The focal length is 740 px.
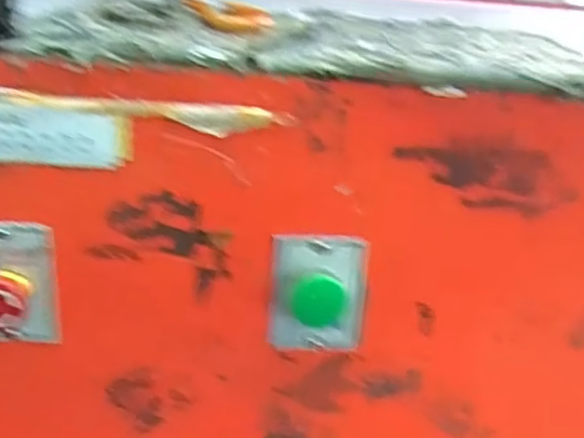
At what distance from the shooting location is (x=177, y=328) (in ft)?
1.778

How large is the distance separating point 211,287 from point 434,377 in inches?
7.12

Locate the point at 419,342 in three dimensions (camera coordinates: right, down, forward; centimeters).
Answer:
(9.5, 9.1, 54.4)

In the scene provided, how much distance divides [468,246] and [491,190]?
46 millimetres

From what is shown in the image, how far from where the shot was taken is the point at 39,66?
457mm

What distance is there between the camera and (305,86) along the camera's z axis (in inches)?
18.31

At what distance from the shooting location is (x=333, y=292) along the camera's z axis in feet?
1.643

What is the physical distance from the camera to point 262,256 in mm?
513

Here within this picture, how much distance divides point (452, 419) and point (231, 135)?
278mm

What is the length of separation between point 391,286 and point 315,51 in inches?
6.85

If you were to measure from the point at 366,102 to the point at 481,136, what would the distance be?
8.3cm

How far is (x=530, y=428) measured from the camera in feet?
1.979

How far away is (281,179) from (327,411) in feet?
0.642

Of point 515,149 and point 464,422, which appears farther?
point 464,422

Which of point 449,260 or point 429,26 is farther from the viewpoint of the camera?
point 429,26

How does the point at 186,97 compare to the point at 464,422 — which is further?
the point at 464,422

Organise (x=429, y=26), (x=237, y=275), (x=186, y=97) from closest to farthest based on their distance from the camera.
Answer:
(x=186, y=97) → (x=237, y=275) → (x=429, y=26)

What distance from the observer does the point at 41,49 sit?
1.516 ft

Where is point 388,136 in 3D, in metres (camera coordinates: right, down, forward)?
(0.063, -0.053, 0.478)

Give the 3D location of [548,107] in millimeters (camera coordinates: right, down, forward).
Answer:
(173, -75, 492)

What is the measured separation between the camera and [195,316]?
536 mm

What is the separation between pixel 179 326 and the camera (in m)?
0.541

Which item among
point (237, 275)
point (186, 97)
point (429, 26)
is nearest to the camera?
point (186, 97)
